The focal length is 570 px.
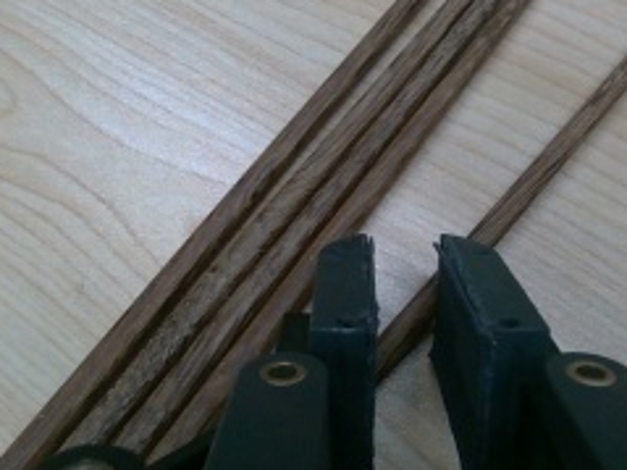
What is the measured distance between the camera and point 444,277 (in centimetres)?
8.9

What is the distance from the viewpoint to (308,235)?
0.384ft

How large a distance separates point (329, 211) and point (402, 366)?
0.035 meters

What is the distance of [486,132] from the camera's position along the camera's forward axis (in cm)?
12.7

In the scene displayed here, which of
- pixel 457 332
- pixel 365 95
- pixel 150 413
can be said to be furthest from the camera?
pixel 365 95

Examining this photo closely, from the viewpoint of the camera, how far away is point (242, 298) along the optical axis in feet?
0.372

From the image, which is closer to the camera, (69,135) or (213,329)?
(213,329)

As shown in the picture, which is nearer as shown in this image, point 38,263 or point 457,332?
point 457,332

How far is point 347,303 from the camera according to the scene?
0.078 m

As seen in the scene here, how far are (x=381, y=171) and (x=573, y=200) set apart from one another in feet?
0.139

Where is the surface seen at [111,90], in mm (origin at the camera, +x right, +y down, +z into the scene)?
(-47, -34, 137)

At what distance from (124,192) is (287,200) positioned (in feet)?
0.120

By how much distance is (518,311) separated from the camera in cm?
7.3

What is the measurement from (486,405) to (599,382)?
1.4cm

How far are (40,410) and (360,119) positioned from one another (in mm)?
86

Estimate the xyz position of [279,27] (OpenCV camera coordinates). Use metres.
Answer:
(-0.008, -0.050, 0.140)

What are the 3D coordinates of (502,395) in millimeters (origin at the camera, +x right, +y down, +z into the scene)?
(24, 21, 71)

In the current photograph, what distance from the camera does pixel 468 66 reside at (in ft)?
0.422

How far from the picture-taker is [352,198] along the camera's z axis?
0.120 m

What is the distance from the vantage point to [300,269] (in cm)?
11.5

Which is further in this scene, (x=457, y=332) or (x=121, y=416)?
(x=121, y=416)

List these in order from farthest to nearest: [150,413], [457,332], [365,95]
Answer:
[365,95] → [150,413] → [457,332]
